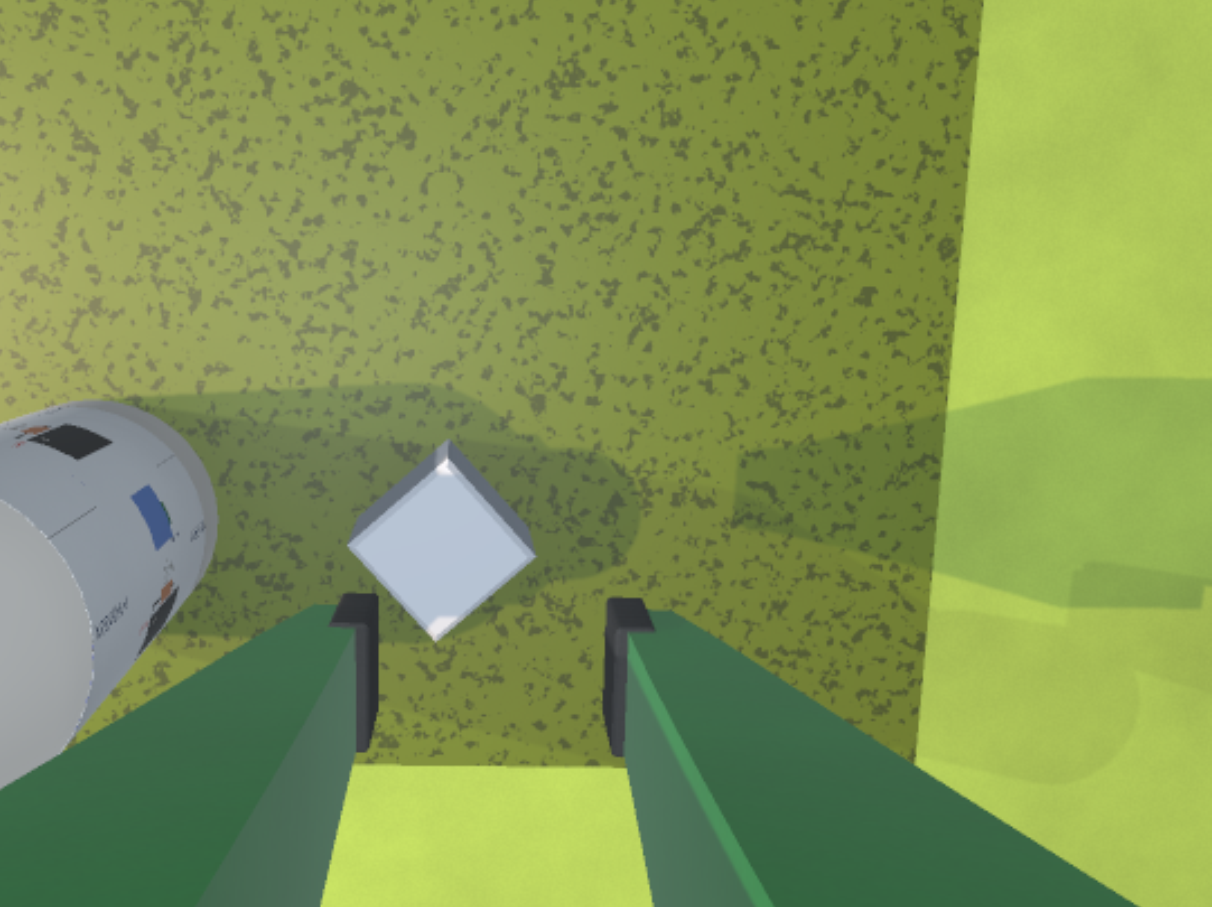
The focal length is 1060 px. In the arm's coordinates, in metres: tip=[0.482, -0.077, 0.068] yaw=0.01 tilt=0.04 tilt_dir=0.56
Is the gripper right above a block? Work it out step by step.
Block: pixel (442, 540)
Where the gripper would land: (480, 524)
Error right in the image ≈ -0.009 m
Error up in the image ≈ -0.004 m
Image right, in the arm's axes = (cos(yaw), sin(yaw)) = (cos(0.01), sin(0.01)) = (1.000, 0.010)
Image up, in the arm's axes = (-sin(yaw), cos(yaw)) = (-0.010, 1.000)
Move = error right × image right + error up × image up = -0.009 × (1.000, 0.010) + (-0.004) × (-0.010, 1.000) = (-0.009, -0.004) m
Target = tip + move = (0.482, -0.077) + (-0.009, -0.004) = (0.473, -0.081) m
Length of the move = √((-0.009)² + (-0.004)²) = 0.010 m
Lined up (within 0.02 m)? 0.010 < 0.02, so yes
